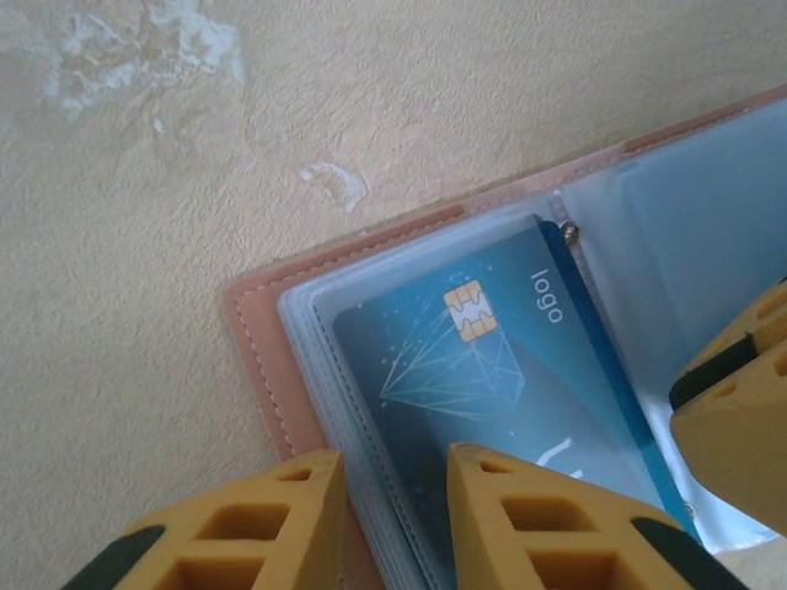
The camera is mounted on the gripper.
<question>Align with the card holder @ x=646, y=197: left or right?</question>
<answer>right</answer>
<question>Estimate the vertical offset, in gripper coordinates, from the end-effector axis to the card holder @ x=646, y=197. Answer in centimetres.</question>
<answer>up 4.3 cm</answer>
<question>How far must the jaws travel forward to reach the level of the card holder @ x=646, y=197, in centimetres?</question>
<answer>4.0 cm</answer>
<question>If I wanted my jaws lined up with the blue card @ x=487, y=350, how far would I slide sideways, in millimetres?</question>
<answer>right 20 mm</answer>
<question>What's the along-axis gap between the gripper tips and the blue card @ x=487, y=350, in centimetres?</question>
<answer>1.6 cm</answer>
